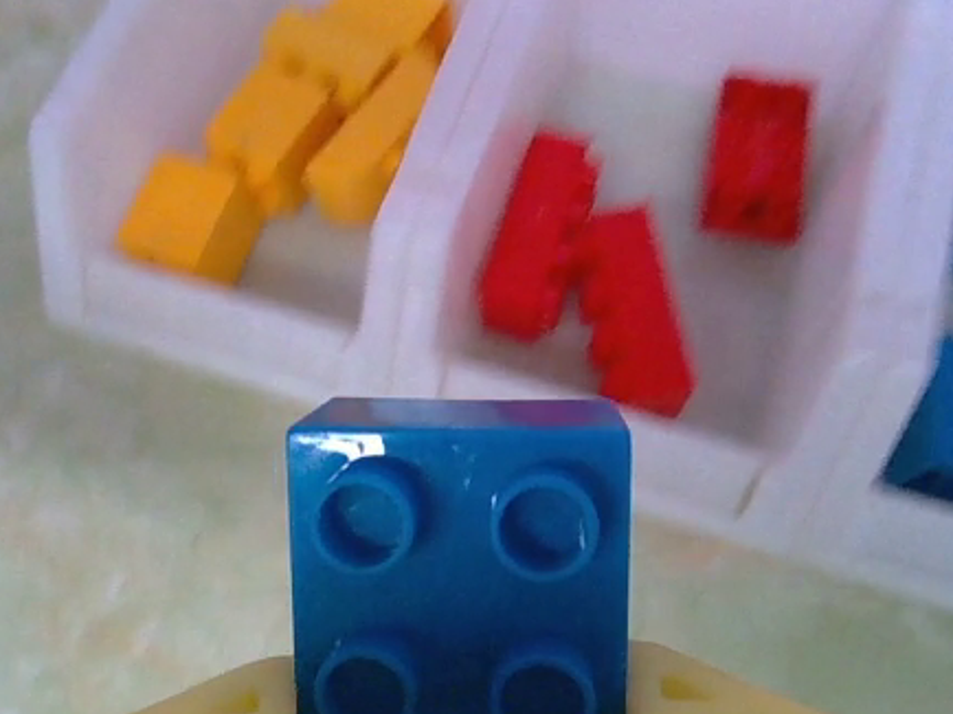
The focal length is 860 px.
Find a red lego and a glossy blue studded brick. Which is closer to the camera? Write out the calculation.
Red lego: pixel (754, 190), depth ≈ 28.6 cm
Glossy blue studded brick: pixel (462, 526), depth ≈ 7.6 cm
Depths: 7.6 < 28.6
Answer: glossy blue studded brick
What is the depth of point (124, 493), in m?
0.290
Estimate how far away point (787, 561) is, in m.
0.264
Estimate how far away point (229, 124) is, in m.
0.301
